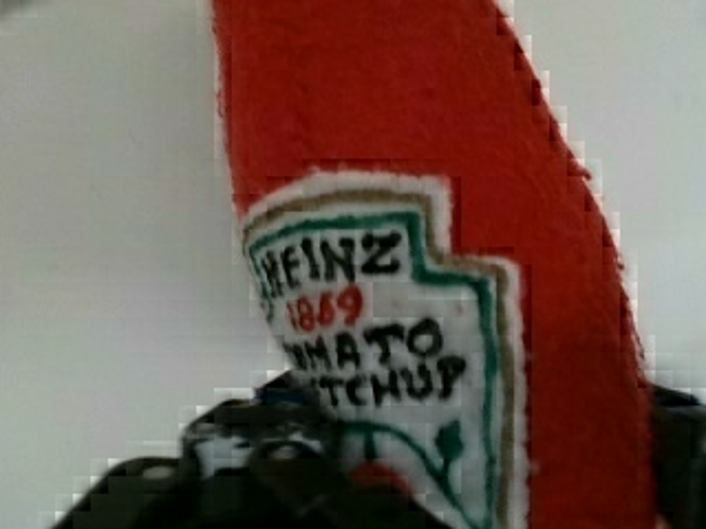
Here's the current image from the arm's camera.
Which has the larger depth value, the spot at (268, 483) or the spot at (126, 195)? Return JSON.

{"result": "spot at (126, 195)"}

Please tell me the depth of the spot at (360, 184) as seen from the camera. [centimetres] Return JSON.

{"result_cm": 12.1}

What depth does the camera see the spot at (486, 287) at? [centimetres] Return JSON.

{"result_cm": 12.4}

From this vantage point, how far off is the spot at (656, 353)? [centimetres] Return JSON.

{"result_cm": 22.7}

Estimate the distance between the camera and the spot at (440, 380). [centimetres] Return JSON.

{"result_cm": 12.7}

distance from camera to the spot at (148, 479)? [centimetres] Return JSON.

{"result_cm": 9.9}

